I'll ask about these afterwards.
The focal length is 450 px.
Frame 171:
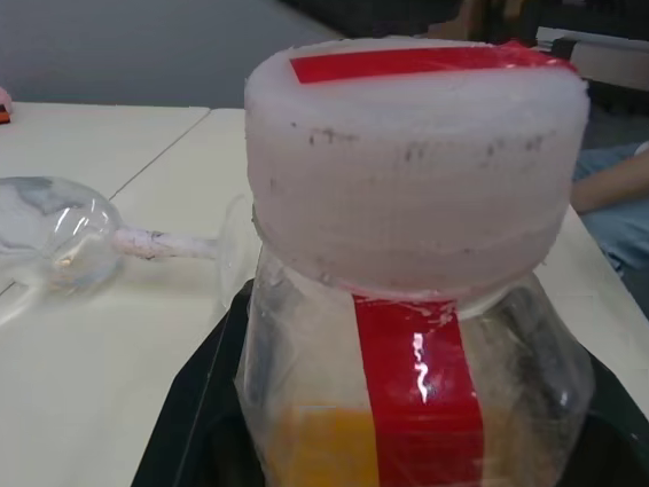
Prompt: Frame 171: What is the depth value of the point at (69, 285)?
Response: 0.284 metres

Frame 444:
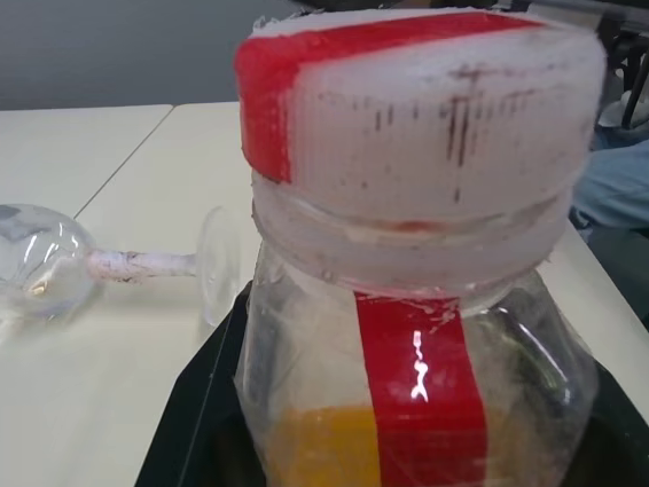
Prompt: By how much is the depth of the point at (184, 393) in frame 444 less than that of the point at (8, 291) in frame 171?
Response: 0.228 metres

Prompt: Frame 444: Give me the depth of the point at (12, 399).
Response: 0.236 metres

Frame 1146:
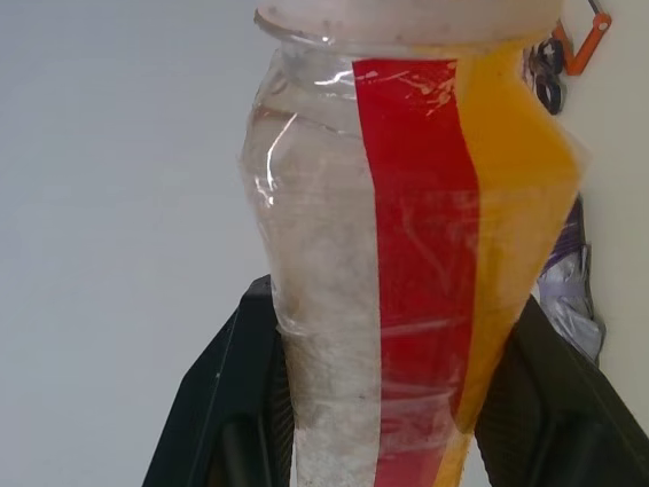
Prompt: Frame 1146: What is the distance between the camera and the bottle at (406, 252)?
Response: 0.057 metres

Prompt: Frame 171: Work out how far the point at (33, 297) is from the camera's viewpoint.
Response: 0.288 metres

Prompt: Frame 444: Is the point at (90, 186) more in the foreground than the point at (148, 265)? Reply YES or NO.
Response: NO

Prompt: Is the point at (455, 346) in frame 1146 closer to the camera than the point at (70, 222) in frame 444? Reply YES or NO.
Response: YES

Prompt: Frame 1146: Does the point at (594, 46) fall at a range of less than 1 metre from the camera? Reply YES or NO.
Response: YES

